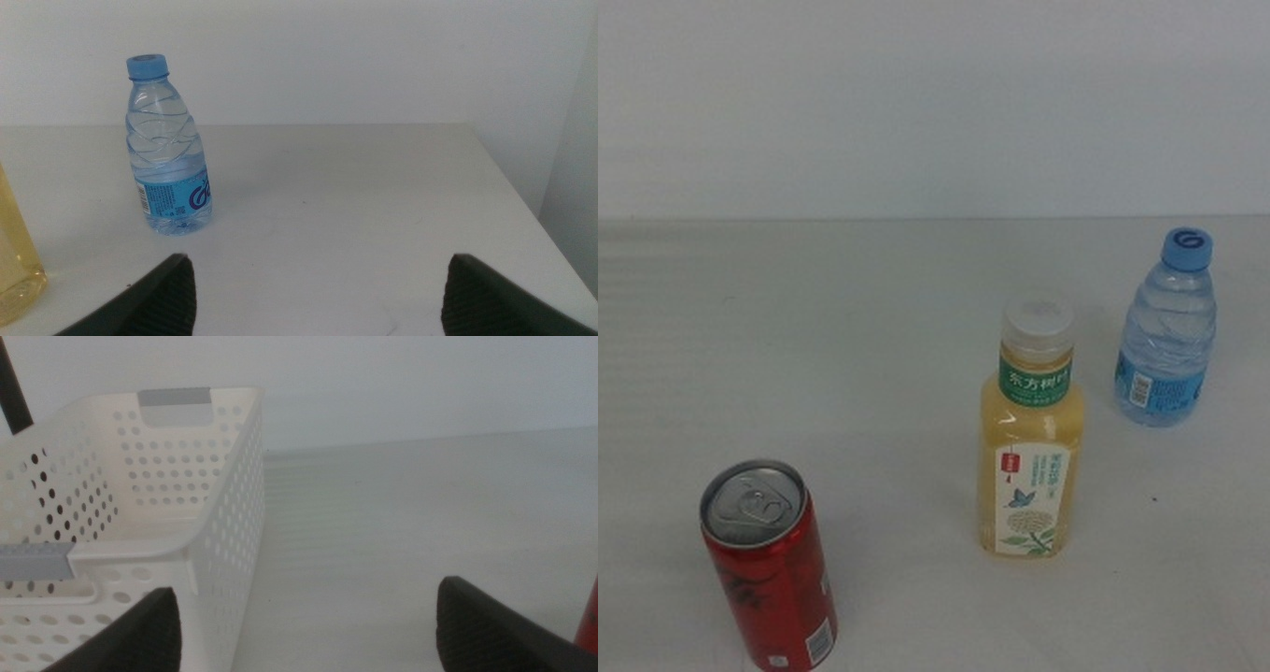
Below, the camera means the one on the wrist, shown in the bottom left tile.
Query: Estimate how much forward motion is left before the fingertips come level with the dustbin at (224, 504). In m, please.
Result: approximately 0.140 m
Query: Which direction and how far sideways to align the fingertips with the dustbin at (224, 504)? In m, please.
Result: 0.049 m left
